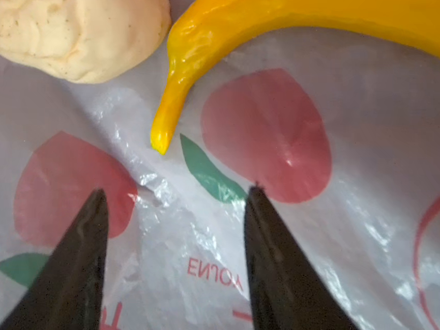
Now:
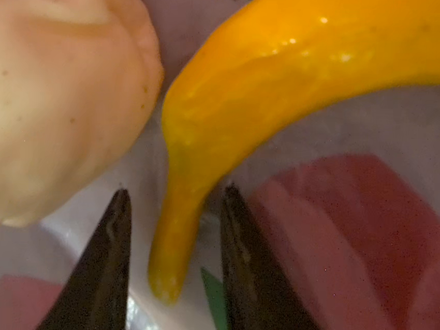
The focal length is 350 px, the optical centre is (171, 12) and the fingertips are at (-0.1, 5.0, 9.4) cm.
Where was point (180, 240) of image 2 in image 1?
[173, 111]
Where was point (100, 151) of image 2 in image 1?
[137, 48]
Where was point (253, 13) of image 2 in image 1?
out of view
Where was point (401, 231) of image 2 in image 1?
[293, 108]
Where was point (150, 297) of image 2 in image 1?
[150, 152]
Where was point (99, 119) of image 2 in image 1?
[140, 31]
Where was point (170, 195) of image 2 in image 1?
[168, 85]
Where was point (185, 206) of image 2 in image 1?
[177, 91]
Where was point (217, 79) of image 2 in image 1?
[200, 18]
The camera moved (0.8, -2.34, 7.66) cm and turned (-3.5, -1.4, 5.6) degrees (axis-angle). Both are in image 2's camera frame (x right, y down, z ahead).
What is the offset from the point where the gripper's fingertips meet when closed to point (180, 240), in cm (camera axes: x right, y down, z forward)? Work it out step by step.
Match in image 1: (173, 111)
Lens distortion: small
With the camera's turn undone = (173, 111) rotated by (3.5, 1.4, -5.6) degrees = (190, 87)
Disparity in y = 87 - 240 = -153 px
Pixels from centre = 87 - 12 = 75 px
Depth = (focal length * move down - pixels from centre * move ahead) / disparity = (350 * (-2.34) - 75 * 7.66) / (-153) = (-819 - 574.5) / (-153) = -1393.5 / (-153) = 9.1 cm
Right of the camera ≈ 0.2 cm
Down from the camera ≈ 5.6 cm
Offset = (right, down, depth) - fingertips = (0.2, 5.6, 9.1) - (-0.1, 5.0, 9.4) = (0.3, 0.6, -0.3) cm
If I closed now, would that point be between the fingertips? yes
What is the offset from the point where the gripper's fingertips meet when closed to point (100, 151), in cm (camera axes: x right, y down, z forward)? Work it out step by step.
Match in image 1: (137, 48)
Lens distortion: small
With the camera's turn undone = (137, 48) rotated by (3.5, 1.4, -5.6) degrees = (148, 29)
Disparity in y = 29 - 151 = -122 px
Pixels from centre = 29 - 12 = 17 px
Depth = (focal length * move down - pixels from centre * move ahead) / disparity = (350 * (-2.34) - 17 * 7.66) / (-122) = (-819 - 130.22) / (-122) = -949.22 / (-122) = 7.8 cm
Right of the camera ≈ -1.6 cm
Down from the camera ≈ 2.9 cm
Offset = (right, down, depth) - fingertips = (-1.6, 2.9, 7.8) - (-0.1, 5.0, 9.4) = (-1.5, -2.1, -1.6) cm
If I closed now, would that point be between the fingertips? no
